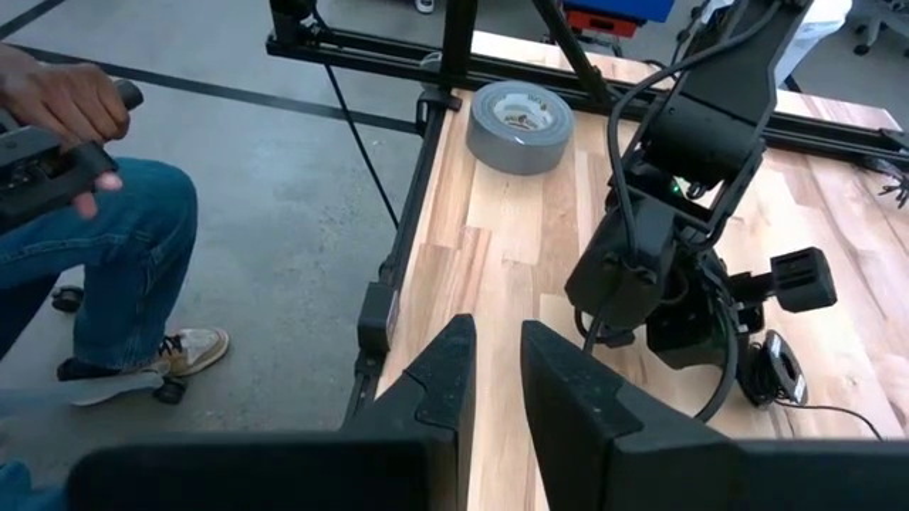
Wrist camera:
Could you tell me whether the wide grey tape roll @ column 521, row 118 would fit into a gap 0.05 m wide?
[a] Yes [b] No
[b] No
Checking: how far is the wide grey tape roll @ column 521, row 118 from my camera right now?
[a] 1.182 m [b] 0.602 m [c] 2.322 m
[b] 0.602 m
